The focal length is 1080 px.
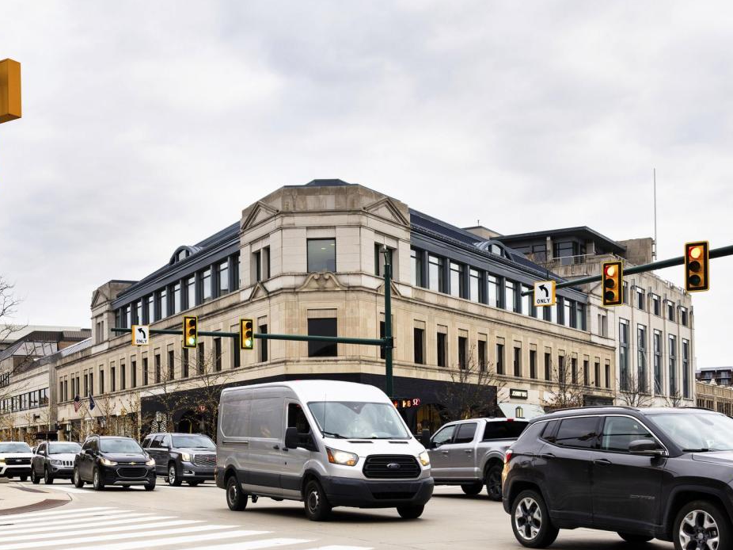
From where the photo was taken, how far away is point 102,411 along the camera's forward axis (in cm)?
7927

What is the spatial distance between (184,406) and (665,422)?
5111cm

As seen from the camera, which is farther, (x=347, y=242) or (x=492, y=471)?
(x=347, y=242)

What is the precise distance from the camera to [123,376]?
7741 cm

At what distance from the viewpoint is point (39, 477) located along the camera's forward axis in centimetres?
3819

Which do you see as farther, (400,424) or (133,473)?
(133,473)

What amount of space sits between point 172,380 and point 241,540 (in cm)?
5147

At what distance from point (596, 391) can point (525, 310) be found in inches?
420

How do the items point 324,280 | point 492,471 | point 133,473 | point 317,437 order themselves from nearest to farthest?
point 317,437 → point 492,471 → point 133,473 → point 324,280

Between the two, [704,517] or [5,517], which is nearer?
[704,517]

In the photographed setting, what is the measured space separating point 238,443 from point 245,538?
18.9ft

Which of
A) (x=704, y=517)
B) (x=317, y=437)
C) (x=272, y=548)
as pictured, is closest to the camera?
(x=704, y=517)

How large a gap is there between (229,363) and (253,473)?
4019cm

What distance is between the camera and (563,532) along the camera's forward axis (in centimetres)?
1531

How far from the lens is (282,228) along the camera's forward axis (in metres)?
53.9

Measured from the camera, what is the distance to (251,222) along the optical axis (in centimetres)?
5710

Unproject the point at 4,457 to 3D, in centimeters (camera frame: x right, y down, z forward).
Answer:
(-1393, 702, 4106)

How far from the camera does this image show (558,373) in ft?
235

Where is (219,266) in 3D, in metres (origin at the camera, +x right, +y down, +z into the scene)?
(-8.58, -0.48, 62.77)

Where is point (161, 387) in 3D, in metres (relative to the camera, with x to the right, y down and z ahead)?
(-12.97, 7.10, 67.93)

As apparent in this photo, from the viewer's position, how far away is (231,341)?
5927 cm

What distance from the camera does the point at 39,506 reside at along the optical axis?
22.8 m

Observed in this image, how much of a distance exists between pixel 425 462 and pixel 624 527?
6485 mm
